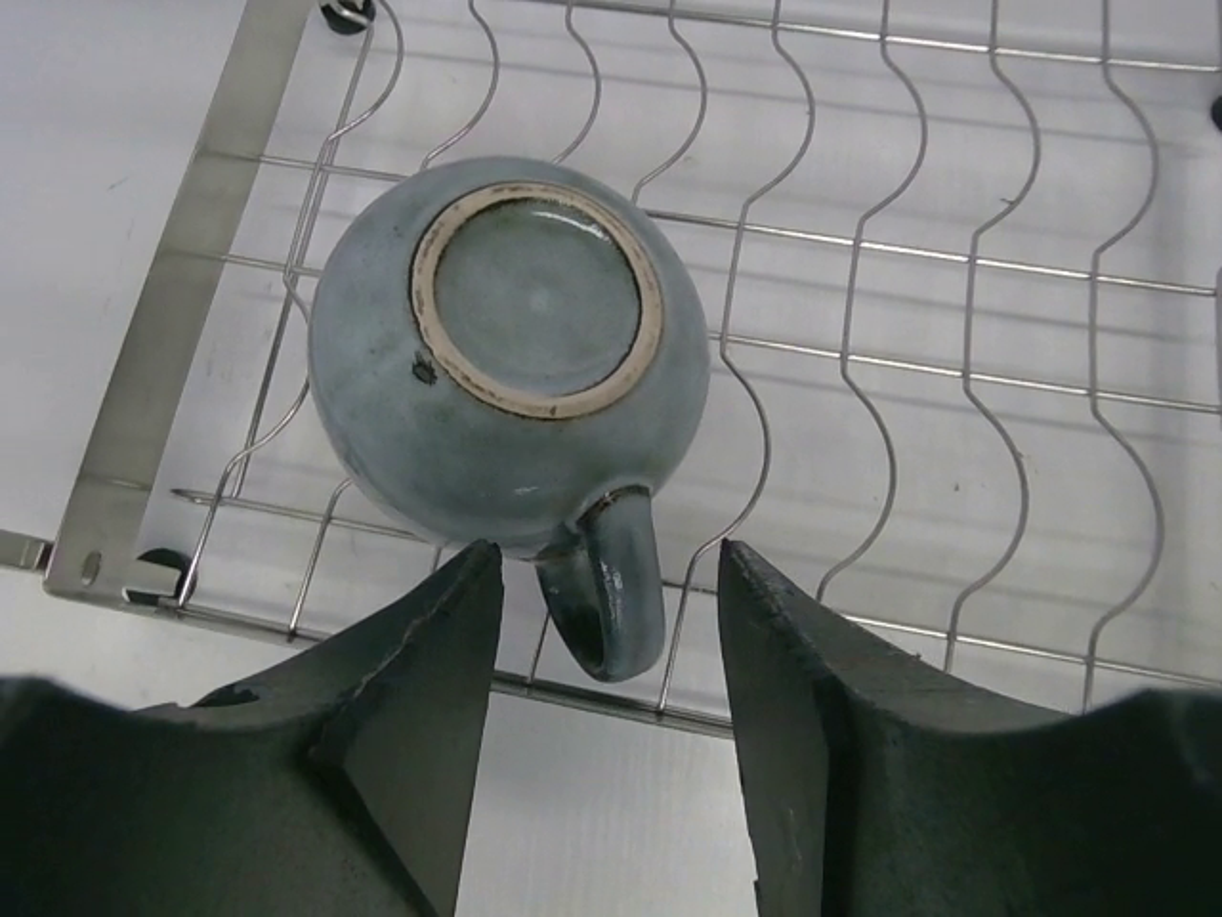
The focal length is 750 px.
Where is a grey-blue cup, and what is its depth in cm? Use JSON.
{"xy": [510, 342], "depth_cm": 15.0}
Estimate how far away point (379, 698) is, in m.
0.07
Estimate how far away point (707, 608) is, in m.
0.26
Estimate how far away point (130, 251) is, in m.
0.32
